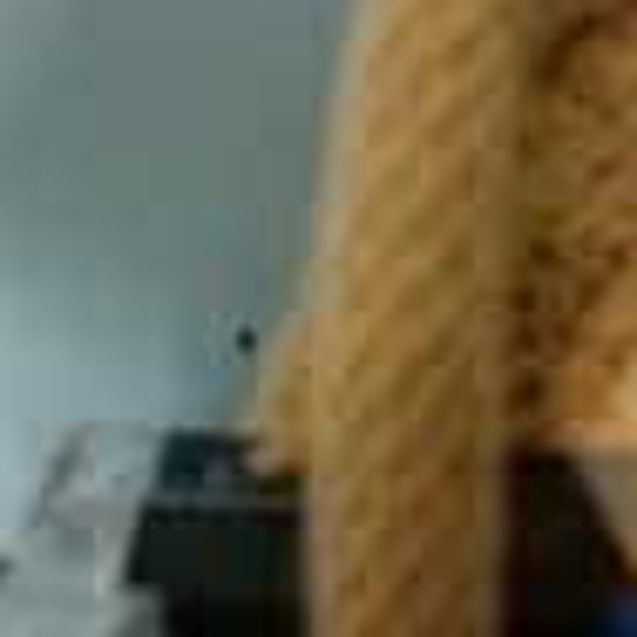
- Give me the depth of the spot at <50, 227>. [centimeters]
- 11.8 centimeters
- Camera distance of the bare worktop seen at <84, 186>? [centimeters]
- 11.6 centimeters
- What is the depth value of the spot at <233, 233>? [centimeters]
- 12.0 centimeters
- Estimate the camera's range to the spot at <206, 281>. [centimeters]
- 12.1 centimeters
- Report the depth value at the spot at <77, 409>. [centimeters]
- 12.5 centimeters
- What depth does the camera see the spot at <10, 423> at? [centimeters]
- 12.6 centimeters
- Could you check if the spot at <64, 64> is closer to the camera than 8 centimeters?
- no
- Let me check the distance from the bare worktop seen at <84, 186> to the spot at <64, 64>. [centimeters]
- 1.3 centimeters
